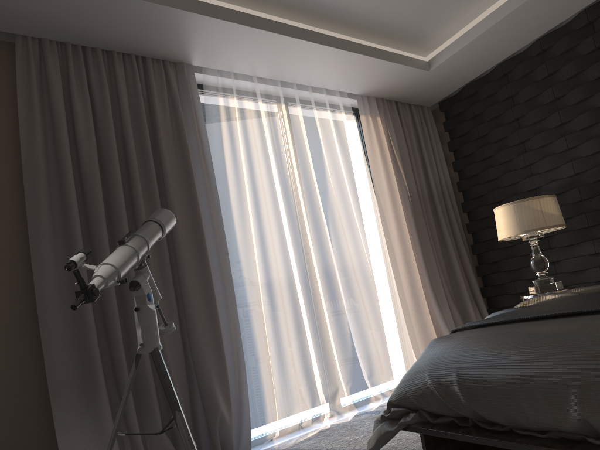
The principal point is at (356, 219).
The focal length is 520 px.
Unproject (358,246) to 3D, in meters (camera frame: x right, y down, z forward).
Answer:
(0.01, 0.21, 4.02)

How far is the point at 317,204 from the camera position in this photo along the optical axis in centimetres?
382

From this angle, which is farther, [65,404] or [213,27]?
[213,27]

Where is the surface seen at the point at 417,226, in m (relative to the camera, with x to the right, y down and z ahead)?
(0.53, 0.06, 4.48)

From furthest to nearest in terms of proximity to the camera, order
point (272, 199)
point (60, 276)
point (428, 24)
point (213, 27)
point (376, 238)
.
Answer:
point (376, 238) > point (428, 24) > point (272, 199) > point (213, 27) > point (60, 276)

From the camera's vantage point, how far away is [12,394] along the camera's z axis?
2436 mm

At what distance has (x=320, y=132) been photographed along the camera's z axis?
13.2 feet

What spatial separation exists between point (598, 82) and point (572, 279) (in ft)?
4.76

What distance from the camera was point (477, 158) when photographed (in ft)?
15.1

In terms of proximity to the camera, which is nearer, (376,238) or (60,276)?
(60,276)

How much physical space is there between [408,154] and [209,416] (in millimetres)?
2765

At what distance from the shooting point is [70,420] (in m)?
2.43

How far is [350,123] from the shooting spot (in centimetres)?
434

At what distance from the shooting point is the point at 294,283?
3.50 meters

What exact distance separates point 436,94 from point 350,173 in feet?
4.06

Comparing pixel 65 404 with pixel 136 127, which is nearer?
pixel 65 404

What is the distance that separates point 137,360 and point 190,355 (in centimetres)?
78

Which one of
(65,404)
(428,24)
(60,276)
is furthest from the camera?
(428,24)

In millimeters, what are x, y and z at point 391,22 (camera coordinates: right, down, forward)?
(253, -1419, 3707)

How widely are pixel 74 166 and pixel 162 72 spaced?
829 mm

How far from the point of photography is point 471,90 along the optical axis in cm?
460

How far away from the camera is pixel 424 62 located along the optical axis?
4.21 metres

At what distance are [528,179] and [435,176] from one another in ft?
3.06
